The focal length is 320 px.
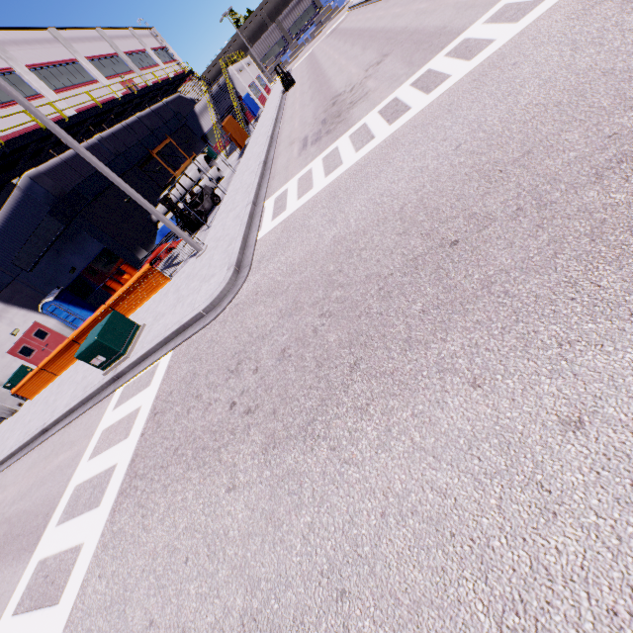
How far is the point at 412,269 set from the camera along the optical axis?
4.40 meters

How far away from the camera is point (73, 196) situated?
18281 millimetres

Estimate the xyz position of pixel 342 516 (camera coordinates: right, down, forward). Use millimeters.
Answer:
(248, 1895, 2994)

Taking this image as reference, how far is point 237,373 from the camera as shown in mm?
5766

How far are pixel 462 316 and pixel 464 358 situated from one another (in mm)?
521

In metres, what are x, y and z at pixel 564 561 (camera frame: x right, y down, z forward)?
(1.53, 1.51, 1.96)

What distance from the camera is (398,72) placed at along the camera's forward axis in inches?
418

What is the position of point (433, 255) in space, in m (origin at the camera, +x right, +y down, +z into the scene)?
(1.59, -0.83, 4.30)

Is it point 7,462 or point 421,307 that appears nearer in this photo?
point 421,307

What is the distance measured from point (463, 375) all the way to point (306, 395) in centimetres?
205

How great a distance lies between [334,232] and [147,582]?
6.31m

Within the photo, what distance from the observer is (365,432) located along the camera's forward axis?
11.1 ft

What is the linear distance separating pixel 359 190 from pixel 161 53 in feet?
170

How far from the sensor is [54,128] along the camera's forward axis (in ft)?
30.5

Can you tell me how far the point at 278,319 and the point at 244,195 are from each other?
31.2ft

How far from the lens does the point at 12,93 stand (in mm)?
8711

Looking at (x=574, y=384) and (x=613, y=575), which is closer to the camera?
(x=613, y=575)

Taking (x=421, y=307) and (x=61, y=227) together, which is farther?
(x=61, y=227)

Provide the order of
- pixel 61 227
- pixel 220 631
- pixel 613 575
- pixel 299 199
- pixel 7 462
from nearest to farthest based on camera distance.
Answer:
pixel 613 575 < pixel 220 631 < pixel 299 199 < pixel 7 462 < pixel 61 227

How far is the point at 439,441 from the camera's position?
2.84 m

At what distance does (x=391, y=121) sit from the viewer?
8344 mm

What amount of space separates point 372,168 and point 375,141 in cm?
142

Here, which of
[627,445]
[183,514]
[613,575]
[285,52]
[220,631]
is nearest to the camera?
[613,575]
